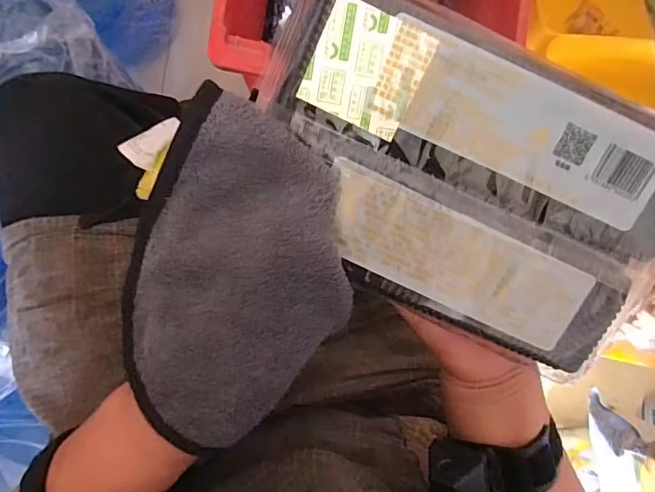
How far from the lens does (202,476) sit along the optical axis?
1.011 ft

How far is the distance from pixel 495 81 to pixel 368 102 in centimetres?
5.3

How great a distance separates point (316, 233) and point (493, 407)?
17.6 centimetres

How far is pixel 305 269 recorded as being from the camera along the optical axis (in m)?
0.20

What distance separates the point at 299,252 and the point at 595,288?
137 mm

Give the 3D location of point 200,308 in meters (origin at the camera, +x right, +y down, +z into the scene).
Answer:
(-0.057, 0.028, 0.212)

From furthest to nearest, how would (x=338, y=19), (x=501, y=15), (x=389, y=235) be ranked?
(x=501, y=15) > (x=389, y=235) > (x=338, y=19)

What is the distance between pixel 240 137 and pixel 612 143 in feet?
0.52

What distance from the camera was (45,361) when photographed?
408mm

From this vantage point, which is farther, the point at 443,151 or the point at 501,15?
the point at 501,15

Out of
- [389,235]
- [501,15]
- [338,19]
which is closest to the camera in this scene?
[338,19]

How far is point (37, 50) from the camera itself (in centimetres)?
53.1

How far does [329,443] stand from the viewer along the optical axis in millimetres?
347

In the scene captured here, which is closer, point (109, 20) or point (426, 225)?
point (426, 225)

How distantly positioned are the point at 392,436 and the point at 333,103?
0.27 meters

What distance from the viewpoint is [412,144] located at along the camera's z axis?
0.20 m

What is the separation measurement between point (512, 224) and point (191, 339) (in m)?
0.15

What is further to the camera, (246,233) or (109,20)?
(109,20)

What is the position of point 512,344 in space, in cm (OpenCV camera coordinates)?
(9.0, 4.8, 22.6)

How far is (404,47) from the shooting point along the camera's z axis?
194mm

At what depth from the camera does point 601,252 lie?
209 millimetres

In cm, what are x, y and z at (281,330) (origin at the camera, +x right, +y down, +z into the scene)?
(-2.2, 3.9, 21.9)

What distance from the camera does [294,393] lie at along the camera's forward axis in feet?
1.20
